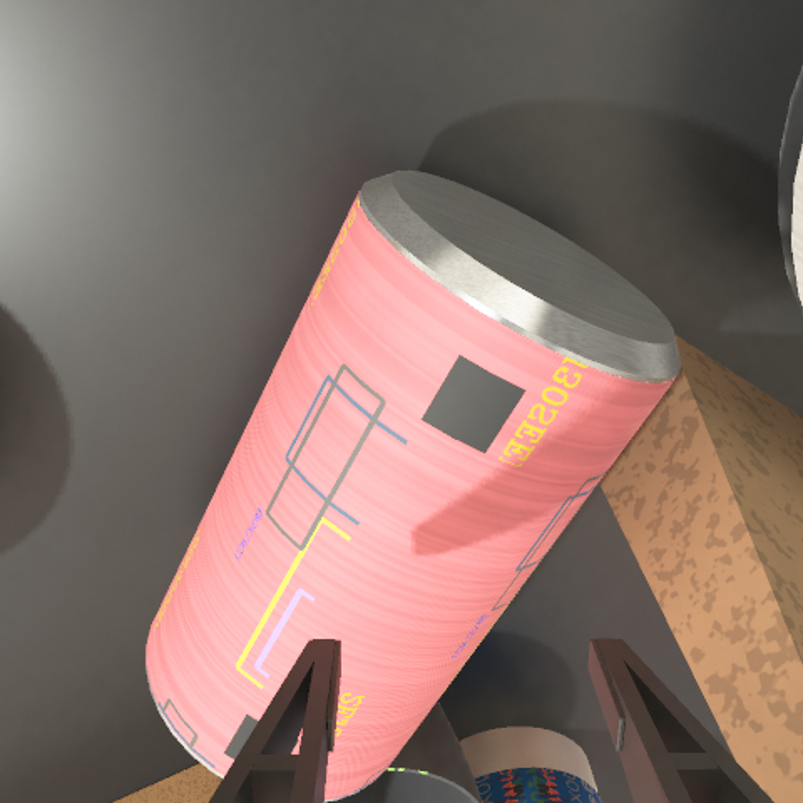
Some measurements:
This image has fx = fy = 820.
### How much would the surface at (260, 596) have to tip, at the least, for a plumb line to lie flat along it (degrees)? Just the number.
50

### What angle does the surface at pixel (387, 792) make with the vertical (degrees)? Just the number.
15

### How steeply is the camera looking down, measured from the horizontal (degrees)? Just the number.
59

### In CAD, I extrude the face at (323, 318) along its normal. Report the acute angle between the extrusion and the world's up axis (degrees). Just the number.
72

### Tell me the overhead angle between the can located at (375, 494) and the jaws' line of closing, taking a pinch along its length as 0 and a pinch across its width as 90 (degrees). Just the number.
63

